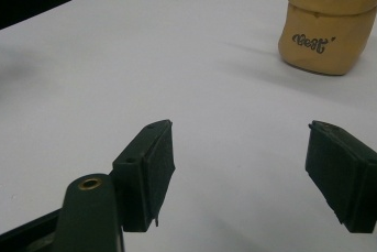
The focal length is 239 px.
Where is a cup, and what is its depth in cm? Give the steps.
Position in the image: (325, 35)
Edges: (286, 21), (366, 41)
Span in pixels = sqrt((366 - 286)^2 + (41 - 21)^2) = 82 px
Real span ≈ 7.3 cm
Distance from the camera = focal length * real span / span in pixels = 239 * 7.3 / 82 = 21.3 cm
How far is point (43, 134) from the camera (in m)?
0.230
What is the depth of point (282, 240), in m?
0.139
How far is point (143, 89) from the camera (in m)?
0.260
